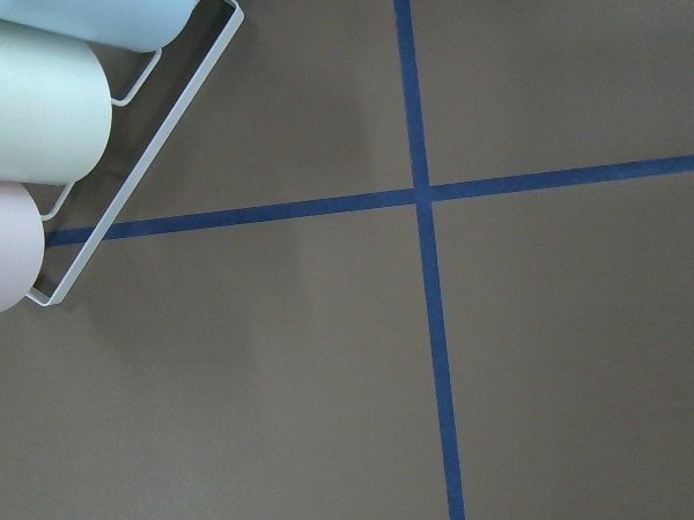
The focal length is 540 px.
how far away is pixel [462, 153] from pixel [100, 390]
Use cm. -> 28.1 centimeters.
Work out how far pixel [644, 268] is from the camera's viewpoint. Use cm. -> 33.3 centimeters.
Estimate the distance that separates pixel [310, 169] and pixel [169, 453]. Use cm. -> 20.8 centimeters.
